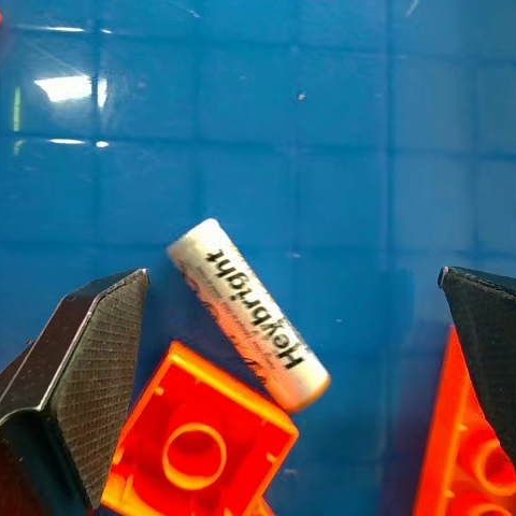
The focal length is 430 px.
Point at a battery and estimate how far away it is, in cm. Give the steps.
Location: (214, 269)
Edges: (187, 232), (312, 400)
Span in the image = sqrt((312 - 187)^2 + (400 - 232)^2) = 209 px
Physical span ≈ 5.3 cm
Distance from the camera = focal length * physical span / span in the image = 430 * 5.3 / 209 = 10.9 cm
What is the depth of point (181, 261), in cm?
10.9
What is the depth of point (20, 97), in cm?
11.9
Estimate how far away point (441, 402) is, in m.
0.12
